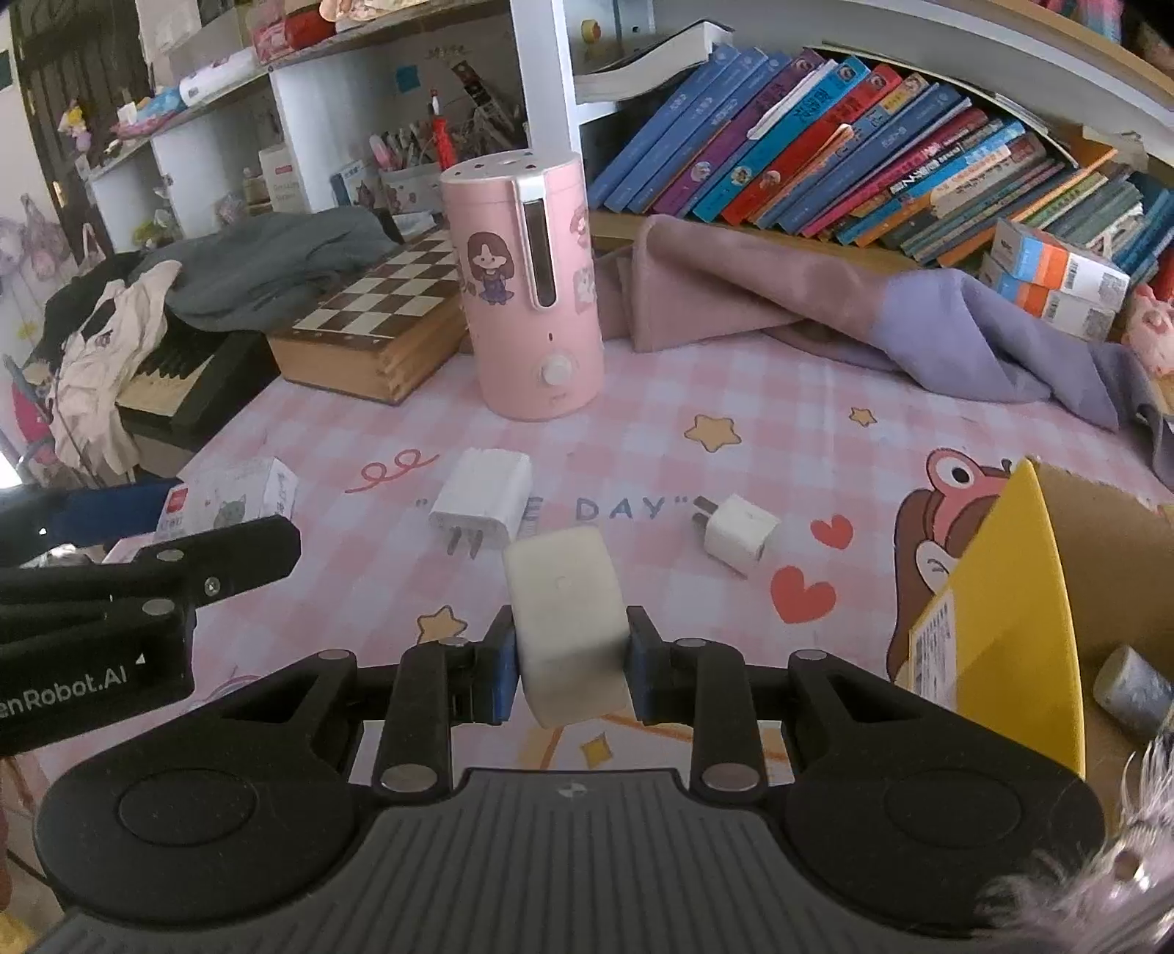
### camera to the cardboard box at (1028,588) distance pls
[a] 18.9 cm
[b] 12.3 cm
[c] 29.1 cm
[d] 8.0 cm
b

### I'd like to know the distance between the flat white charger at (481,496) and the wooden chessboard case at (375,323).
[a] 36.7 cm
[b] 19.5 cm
b

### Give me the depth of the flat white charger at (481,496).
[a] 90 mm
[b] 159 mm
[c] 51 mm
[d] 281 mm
d

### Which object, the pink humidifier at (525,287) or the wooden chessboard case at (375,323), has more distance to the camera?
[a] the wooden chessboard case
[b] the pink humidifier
a

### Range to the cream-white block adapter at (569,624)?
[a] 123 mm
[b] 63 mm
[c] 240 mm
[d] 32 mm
a

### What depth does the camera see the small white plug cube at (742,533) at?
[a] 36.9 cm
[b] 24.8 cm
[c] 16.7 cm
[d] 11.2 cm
b

